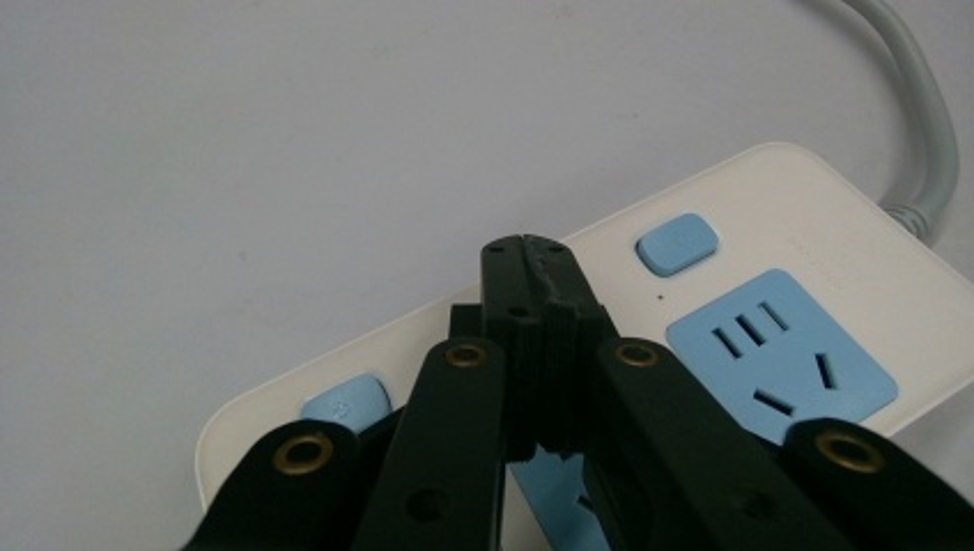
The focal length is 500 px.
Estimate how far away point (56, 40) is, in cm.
22.3
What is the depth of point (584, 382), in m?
0.078
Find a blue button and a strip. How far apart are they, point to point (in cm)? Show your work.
Blue button: pixel (678, 242), depth ≈ 11.7 cm
Strip: pixel (736, 207), depth ≈ 12.3 cm
Offset in the image plane ≈ 1.9 cm
Depth offset = 12.3 - 11.7 = 0.6 cm
Straight-line distance = √(offset in the image plane² + depth offset²) = √(1.9² + 0.6²) = 2.0 cm
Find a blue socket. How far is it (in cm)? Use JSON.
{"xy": [782, 363], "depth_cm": 10.3}
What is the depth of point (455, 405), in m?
0.063
